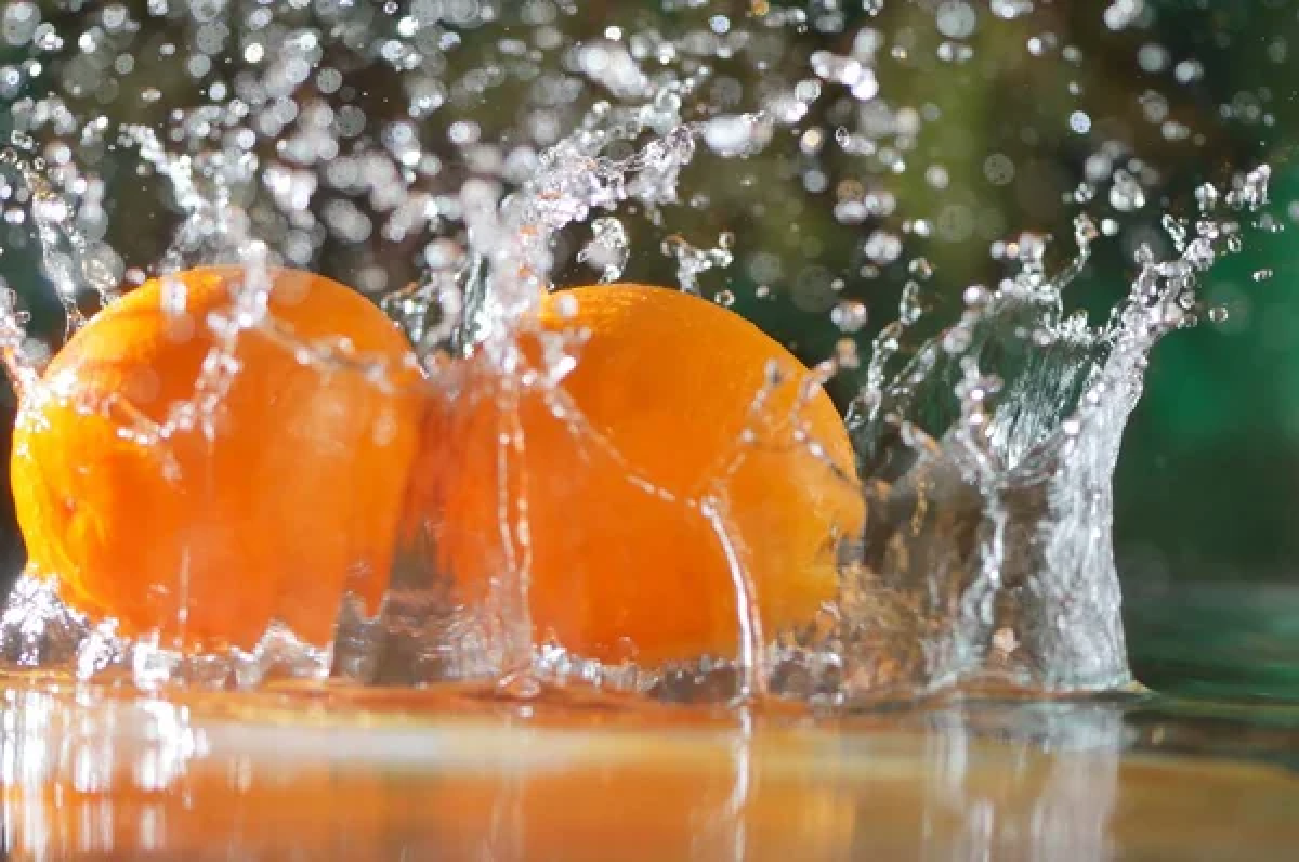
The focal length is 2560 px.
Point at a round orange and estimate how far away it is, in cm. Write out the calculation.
Location: (637, 477)
Opposite edges: (421, 455), (862, 503)
Span in pixels = sqrt((862 - 421)**2 + (503 - 455)**2) = 444 px
Real span ~ 7.6 cm
Depth = focal length * real span / span in pixels = 2560 * 7.6 / 444 = 43.8 cm
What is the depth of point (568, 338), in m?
0.44
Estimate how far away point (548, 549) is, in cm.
43.4
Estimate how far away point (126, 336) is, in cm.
44.4
